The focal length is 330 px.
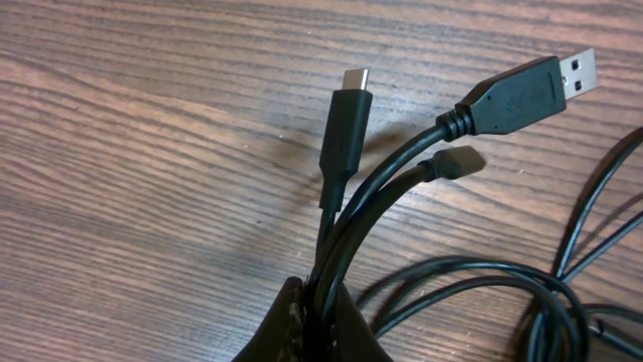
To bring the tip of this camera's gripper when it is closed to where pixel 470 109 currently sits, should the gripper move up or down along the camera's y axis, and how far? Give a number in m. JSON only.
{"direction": "up", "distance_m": 0.058}

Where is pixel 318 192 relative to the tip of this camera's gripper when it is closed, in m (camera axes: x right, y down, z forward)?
(-0.001, -0.028, 0.083)

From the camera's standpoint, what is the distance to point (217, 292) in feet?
0.581

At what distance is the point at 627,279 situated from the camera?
18.5cm

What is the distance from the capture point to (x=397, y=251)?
7.09 inches

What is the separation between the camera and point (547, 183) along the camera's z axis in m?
0.183

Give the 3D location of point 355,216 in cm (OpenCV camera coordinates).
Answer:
(1.0, 1.0, 9.6)

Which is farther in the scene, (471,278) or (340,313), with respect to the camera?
(471,278)

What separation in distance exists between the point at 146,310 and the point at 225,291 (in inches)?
1.73

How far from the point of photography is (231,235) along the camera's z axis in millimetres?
177

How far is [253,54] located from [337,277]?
0.137 meters

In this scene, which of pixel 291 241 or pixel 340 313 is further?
pixel 291 241

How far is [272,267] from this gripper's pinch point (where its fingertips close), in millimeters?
88

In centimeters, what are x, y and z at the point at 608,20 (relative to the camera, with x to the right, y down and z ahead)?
(16.2, -9.1, 18.4)

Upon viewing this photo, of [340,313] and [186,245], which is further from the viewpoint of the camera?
[186,245]

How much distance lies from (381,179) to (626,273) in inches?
7.24

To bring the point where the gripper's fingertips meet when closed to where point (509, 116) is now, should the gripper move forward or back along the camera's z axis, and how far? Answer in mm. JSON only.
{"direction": "forward", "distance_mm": 20}

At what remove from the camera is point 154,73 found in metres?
0.175

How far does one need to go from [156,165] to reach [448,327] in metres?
0.184

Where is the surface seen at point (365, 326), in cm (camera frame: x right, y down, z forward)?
(0.9, 2.9, 6.6)

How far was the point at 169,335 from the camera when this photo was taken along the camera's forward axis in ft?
0.579

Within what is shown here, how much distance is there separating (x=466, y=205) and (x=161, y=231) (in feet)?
0.552

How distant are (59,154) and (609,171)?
11.96 inches

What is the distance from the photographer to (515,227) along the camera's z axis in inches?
7.18

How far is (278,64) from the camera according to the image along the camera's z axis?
17.8 centimetres
